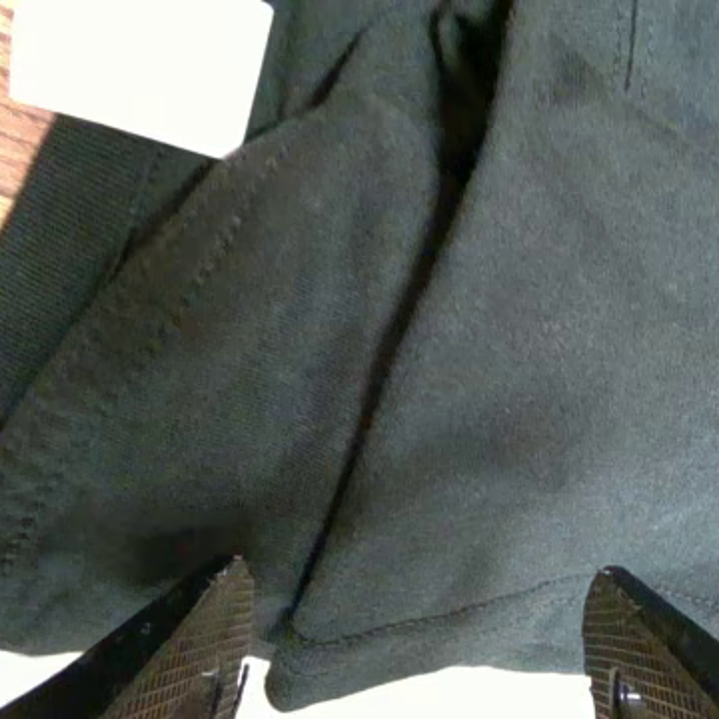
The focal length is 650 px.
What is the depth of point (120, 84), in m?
0.105
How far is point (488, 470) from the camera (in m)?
0.134
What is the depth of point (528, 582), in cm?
14.6
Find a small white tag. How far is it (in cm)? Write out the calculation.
Position in the image: (144, 66)
Endpoints: (10, 78), (258, 78)
Span in the image = 258 - 10 = 248 px
Real span ≈ 3.8 cm
Distance = focal length · real span / span in the image = 650 · 3.8 / 248 = 10.0 cm
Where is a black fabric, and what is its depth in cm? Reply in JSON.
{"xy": [592, 306], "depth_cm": 13.2}
